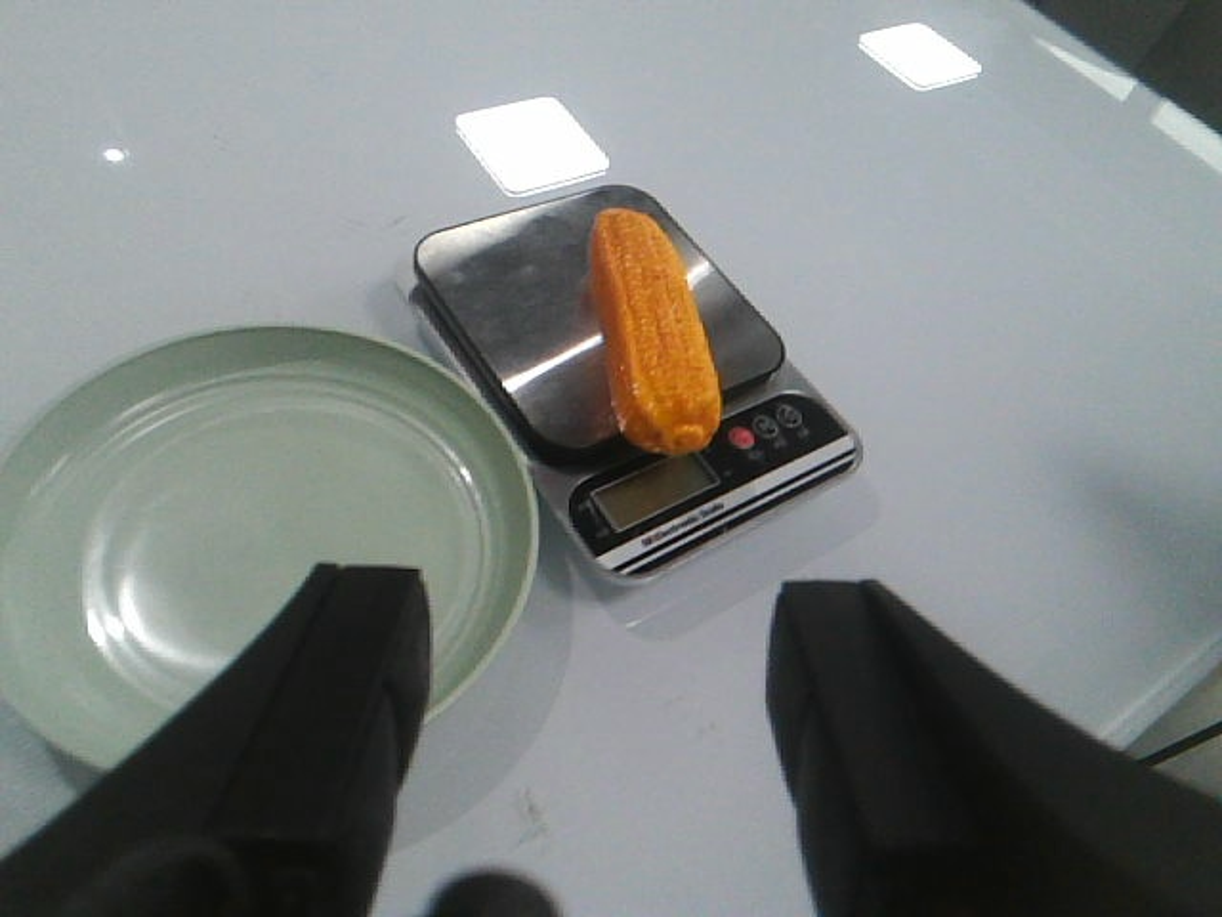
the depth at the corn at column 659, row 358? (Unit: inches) It's 14.4 in away.
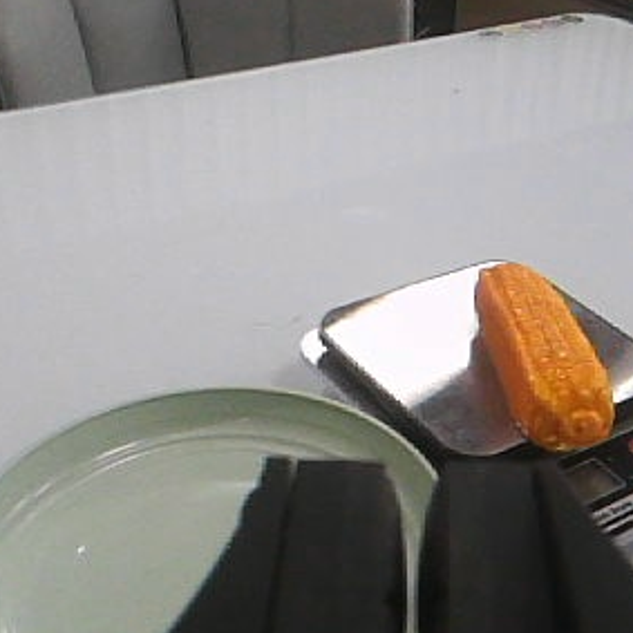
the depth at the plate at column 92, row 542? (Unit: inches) It's 18.0 in away.
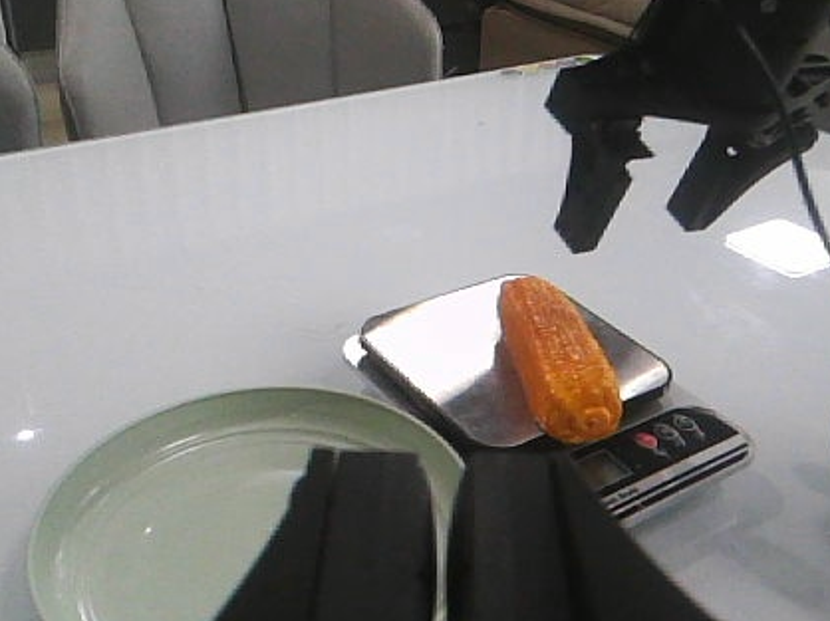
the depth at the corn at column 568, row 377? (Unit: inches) It's 18.2 in away.
